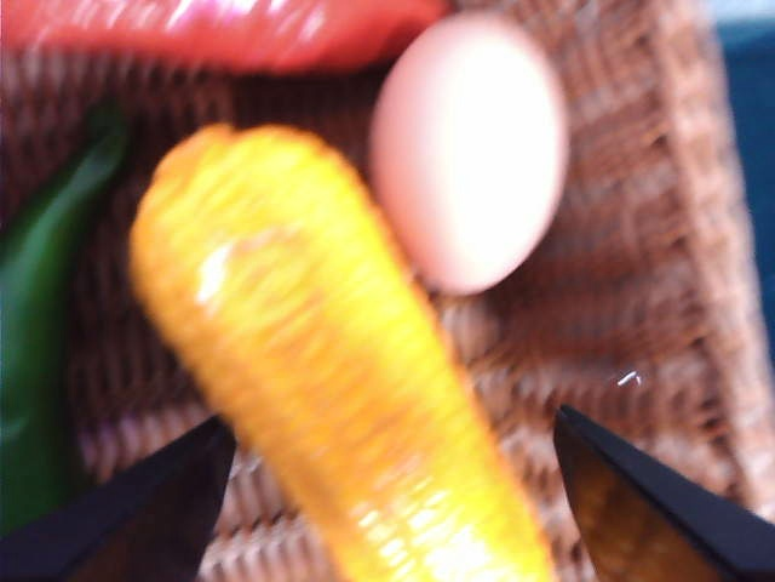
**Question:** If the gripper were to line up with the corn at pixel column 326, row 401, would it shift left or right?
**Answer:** left

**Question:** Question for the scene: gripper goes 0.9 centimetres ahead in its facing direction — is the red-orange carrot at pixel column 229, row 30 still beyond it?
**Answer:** yes

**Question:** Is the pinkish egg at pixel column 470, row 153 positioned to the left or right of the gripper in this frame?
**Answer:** right

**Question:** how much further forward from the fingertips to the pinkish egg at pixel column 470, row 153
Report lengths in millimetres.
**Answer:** 17 millimetres

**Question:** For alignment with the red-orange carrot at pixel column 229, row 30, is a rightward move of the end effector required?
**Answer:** no

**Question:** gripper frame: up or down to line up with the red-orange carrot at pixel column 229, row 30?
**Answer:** up

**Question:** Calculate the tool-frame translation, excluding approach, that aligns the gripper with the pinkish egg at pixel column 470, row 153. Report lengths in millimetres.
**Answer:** right 15 millimetres, up 57 millimetres

